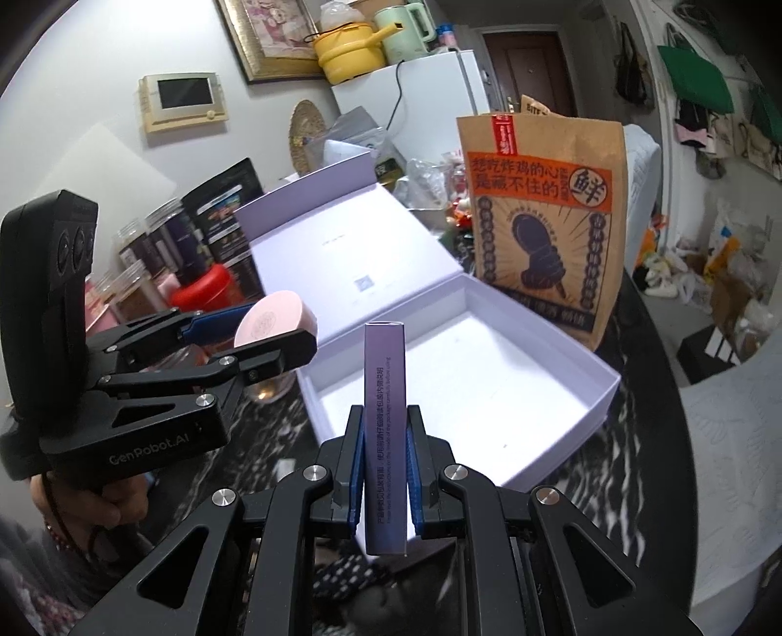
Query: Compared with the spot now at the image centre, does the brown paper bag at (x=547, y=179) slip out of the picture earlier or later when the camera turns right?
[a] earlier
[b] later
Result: b
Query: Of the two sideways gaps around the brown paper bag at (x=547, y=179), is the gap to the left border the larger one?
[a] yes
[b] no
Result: a
